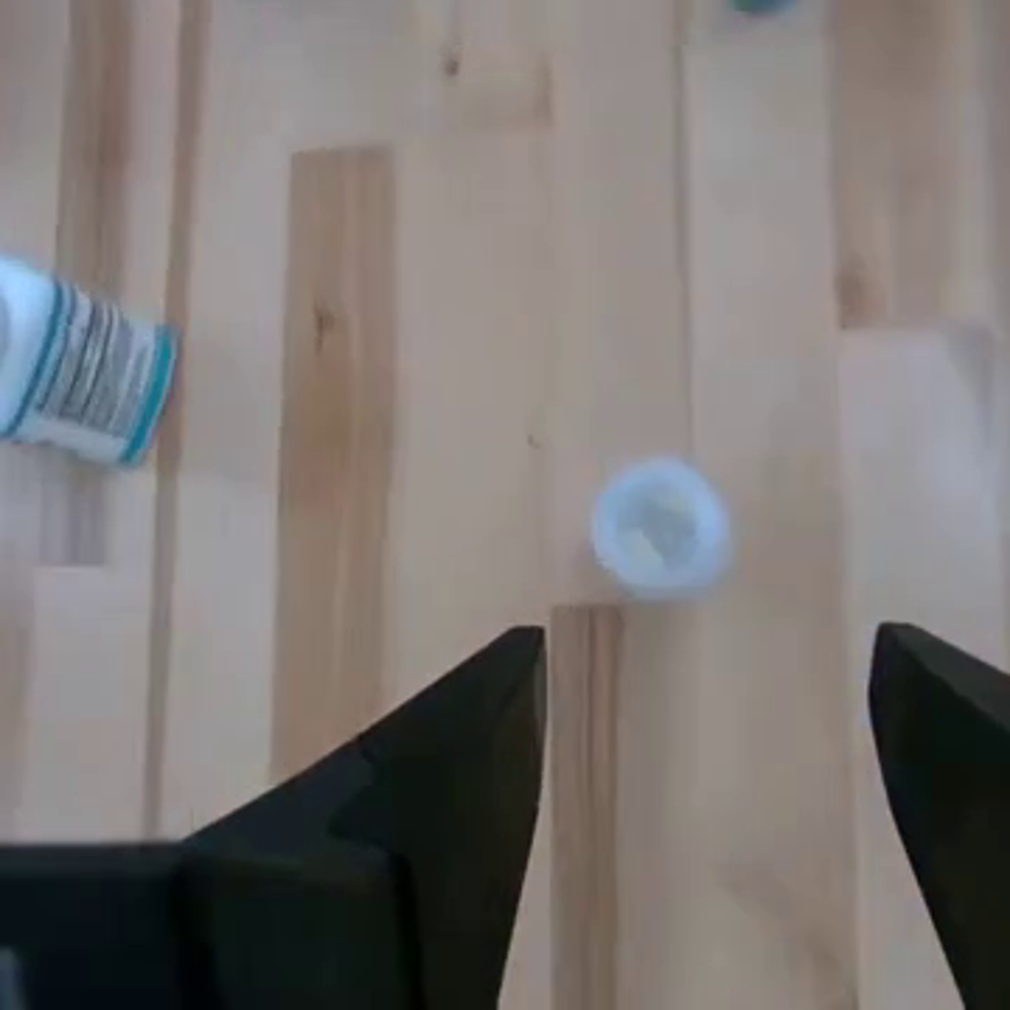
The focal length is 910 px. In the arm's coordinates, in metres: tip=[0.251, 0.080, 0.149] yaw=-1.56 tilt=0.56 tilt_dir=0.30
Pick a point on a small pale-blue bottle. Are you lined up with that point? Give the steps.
Small pale-blue bottle: pixel (660, 528)
Where the gripper would land: (762, 670)
Offset right in the image ≈ -0.028 m
Offset up in the image ≈ 0.040 m
Image right, in the arm's axes = (cos(yaw), sin(yaw)) = (cos(-1.56), sin(-1.56)) = (0.011, -1.000)
Image up, in the arm's axes = (-sin(yaw), cos(yaw)) = (1.000, 0.011)
Move = offset right × image right + offset up × image up = -0.028 × (0.011, -1.000) + 0.040 × (1.000, 0.011) = (0.040, 0.028) m
Target = tip + move = (0.251, 0.080) + (0.040, 0.028) = (0.291, 0.108) m
Distance to move = √(0.040² + 0.028²) = 0.049 m
Lined up (within 0.02 m)? 0.049 ≥ 0.02, so no
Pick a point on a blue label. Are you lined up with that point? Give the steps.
Blue label: pixel (93, 371)
Where the gripper would land: (762, 670)
Offset right in the image ≈ -0.191 m
Offset up in the image ≈ 0.085 m
Image right, in the arm's axes = (cos(yaw), sin(yaw)) = (cos(-1.56), sin(-1.56)) = (0.011, -1.000)
Image up, in the arm's axes = (-sin(yaw), cos(yaw)) = (1.000, 0.011)
Move = offset right × image right + offset up × image up = -0.191 × (0.011, -1.000) + 0.085 × (1.000, 0.011) = (0.083, 0.192) m
Target = tip + move = (0.251, 0.080) + (0.083, 0.192) = (0.334, 0.272) m
Distance to move = √(0.083² + 0.192²) = 0.209 m
Lined up (within 0.02 m)? 0.209 ≥ 0.02, so no
